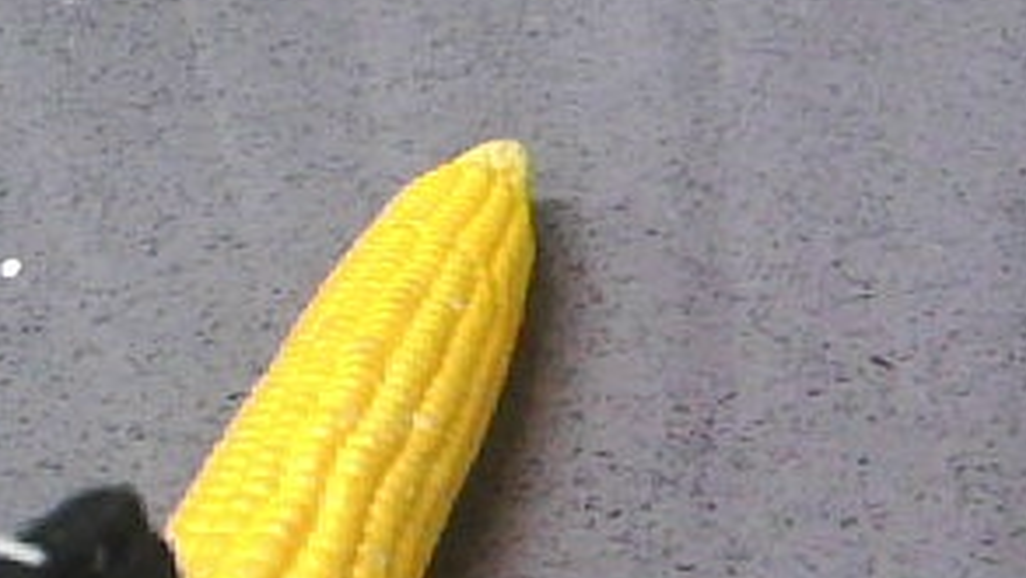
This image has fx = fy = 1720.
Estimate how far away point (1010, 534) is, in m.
0.371
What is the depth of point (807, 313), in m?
0.434
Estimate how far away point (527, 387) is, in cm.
41.6
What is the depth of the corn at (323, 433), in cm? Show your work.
Physical size ≈ 4.6 cm
Opposite edges: (247, 397), (456, 497)
Apparent size = √((456 − 247)² + (497 − 397)²) = 232 px
Depth = focal length × physical size / apparent size = 1720 × 4.6 / 232 = 34.1 cm
